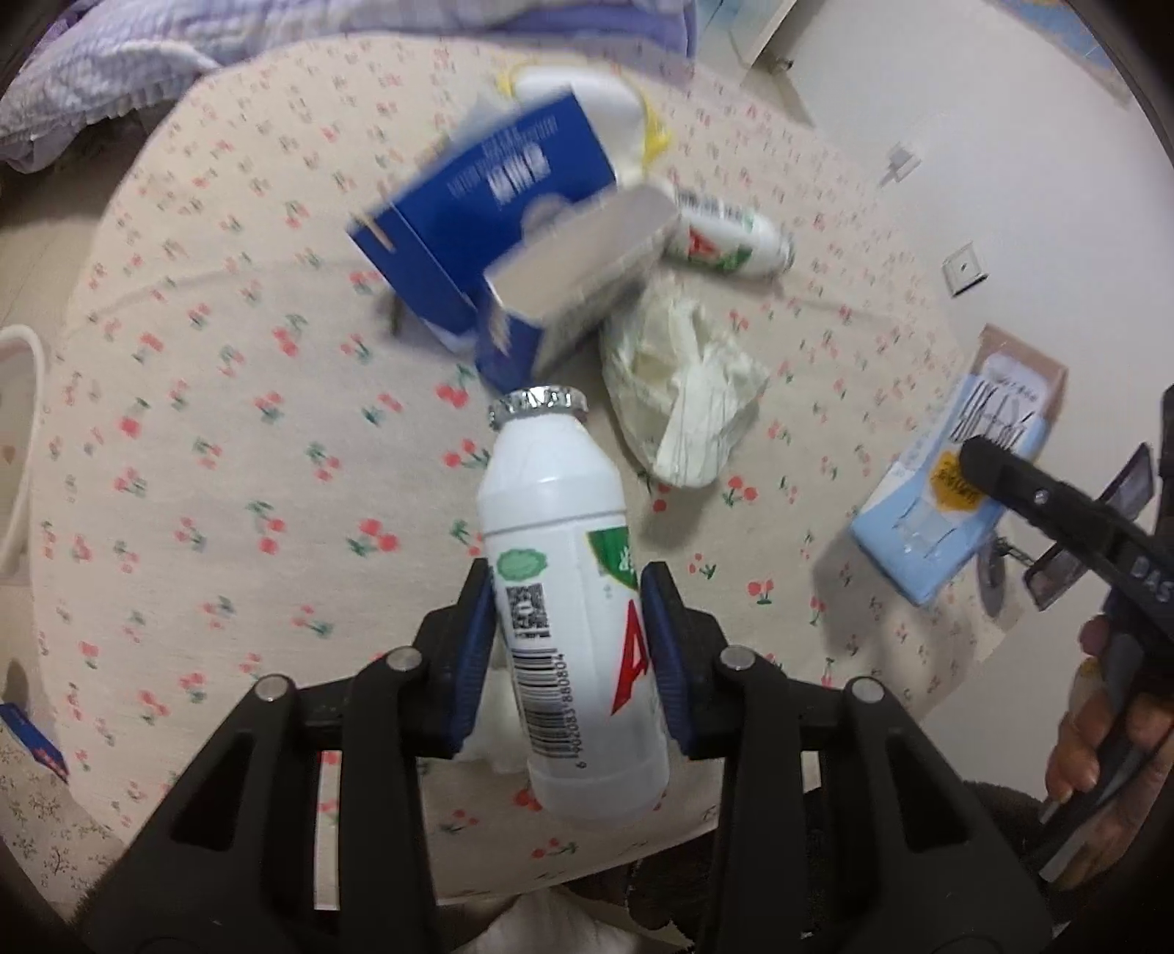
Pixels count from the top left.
Q: Can you tell whether the white drink bottle @ column 552, row 511 is broader than 10 mm? Write 1 for yes and 0 for no.
A: 1
